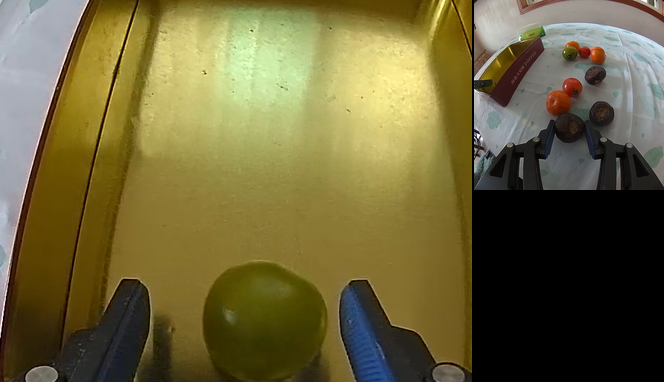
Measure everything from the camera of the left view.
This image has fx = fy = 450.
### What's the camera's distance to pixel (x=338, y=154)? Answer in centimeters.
Roughly 17.7 cm from the viewpoint.

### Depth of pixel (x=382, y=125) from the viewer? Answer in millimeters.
184 mm from the camera.

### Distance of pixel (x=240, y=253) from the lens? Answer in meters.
Its depth is about 0.159 m.

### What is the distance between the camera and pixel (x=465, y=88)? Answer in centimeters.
Somewhere near 19.5 cm.

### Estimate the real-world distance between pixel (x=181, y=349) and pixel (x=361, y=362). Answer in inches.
2.7 in or so.

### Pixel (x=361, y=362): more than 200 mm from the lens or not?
no

